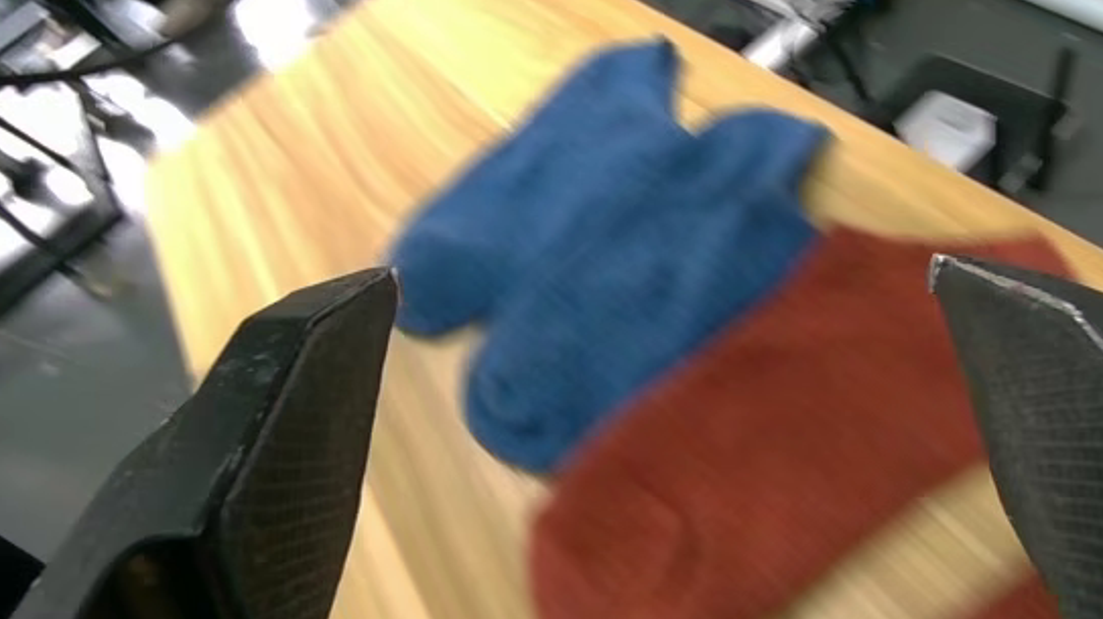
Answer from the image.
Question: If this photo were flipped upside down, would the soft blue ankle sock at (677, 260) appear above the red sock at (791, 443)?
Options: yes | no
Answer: no

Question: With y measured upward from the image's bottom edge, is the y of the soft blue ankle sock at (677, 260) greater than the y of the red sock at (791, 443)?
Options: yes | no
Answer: yes

